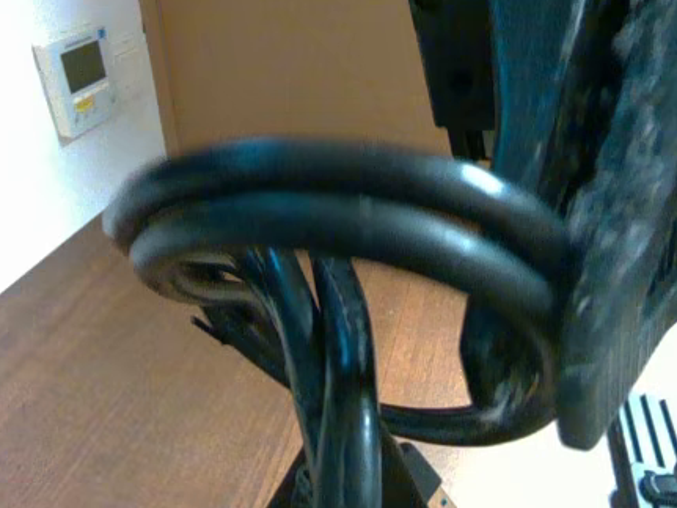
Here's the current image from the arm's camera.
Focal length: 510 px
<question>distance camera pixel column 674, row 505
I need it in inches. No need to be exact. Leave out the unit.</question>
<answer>17</answer>
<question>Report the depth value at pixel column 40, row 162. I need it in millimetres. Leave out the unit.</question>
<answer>685</answer>
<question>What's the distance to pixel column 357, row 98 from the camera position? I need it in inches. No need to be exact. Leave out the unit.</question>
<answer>32</answer>
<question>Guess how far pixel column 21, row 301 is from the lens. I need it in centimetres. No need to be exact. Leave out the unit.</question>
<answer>65</answer>
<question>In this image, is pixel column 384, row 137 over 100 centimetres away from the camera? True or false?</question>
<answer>false</answer>
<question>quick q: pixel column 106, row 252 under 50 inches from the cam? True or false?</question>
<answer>true</answer>
